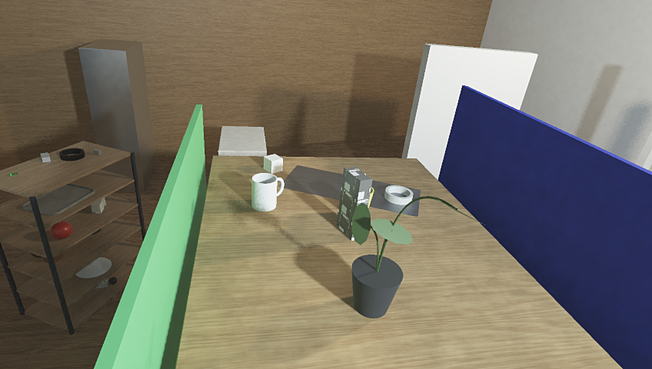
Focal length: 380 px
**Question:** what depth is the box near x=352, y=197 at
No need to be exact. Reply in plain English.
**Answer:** About 102 centimeters.

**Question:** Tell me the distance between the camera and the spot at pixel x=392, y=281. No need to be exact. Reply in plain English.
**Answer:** Around 77 centimeters.

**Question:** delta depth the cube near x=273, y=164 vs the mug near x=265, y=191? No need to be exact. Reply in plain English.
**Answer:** Something like 25 centimeters.

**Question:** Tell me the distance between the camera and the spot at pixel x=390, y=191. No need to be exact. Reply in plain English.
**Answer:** The depth is 133 centimeters.

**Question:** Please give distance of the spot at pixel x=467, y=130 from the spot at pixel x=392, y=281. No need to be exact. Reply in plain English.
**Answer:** Best guess: 95 centimeters.

